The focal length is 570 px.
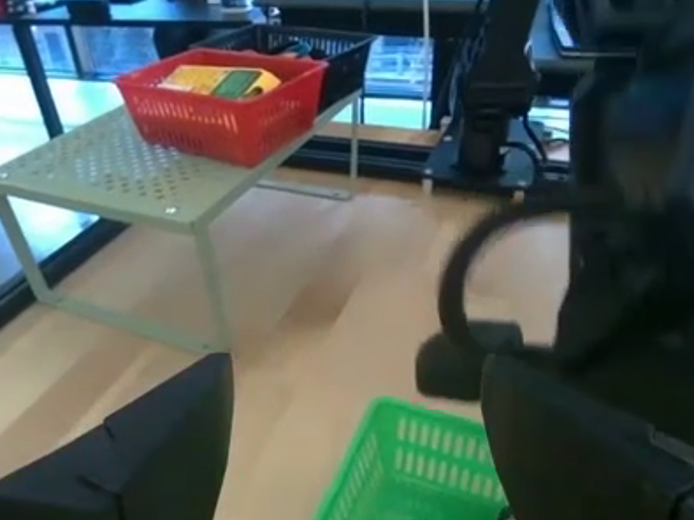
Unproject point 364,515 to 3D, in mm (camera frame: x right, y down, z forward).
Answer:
(10, 156, 343)

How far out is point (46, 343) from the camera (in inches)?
18.99

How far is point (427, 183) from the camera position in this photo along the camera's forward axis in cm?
70.0

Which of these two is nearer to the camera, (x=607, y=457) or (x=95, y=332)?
(x=607, y=457)

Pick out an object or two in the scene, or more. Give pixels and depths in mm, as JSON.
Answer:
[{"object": "red basket", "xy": [231, 101], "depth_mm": 414}]

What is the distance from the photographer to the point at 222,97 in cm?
44.6

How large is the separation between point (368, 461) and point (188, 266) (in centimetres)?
31.9

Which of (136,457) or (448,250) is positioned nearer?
(136,457)

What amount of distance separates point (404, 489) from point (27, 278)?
41.1 cm

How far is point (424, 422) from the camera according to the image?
34.0 cm

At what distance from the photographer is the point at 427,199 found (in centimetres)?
69.4

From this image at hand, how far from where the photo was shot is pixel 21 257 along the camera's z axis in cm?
50.9

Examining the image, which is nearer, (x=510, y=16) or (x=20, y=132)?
(x=510, y=16)

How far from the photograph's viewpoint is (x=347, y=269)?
1.875 ft

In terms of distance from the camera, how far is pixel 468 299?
1.738 feet

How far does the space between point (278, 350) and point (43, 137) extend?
10.820 feet

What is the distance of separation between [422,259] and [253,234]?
18.8 cm

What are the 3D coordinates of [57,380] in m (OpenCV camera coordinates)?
(-0.238, 0.099, 0.445)
